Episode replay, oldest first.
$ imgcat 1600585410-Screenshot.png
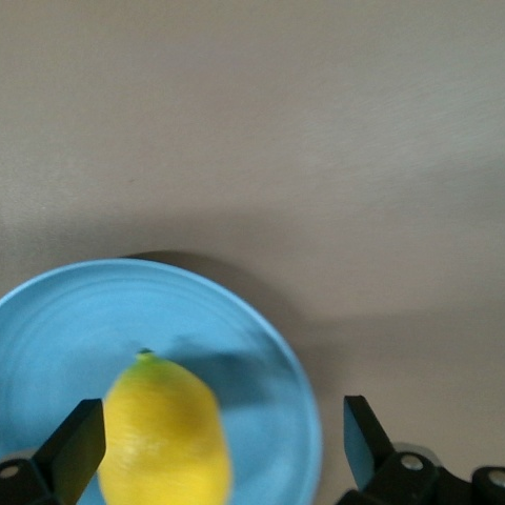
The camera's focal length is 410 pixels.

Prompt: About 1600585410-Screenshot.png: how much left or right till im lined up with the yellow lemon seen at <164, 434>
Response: Left 2.7 cm.

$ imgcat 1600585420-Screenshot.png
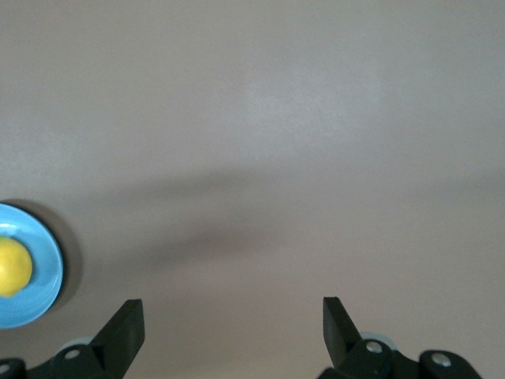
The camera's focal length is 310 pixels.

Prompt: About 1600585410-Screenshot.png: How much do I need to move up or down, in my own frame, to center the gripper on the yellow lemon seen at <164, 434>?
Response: Down 2.1 cm.

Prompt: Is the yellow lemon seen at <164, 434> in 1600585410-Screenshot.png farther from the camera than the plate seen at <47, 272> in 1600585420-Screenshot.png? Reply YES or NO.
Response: NO.

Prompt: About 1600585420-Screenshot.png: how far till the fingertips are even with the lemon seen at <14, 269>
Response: 26.6 cm.

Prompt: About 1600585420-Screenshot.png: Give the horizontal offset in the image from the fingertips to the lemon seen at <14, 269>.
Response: Left 33.2 cm.

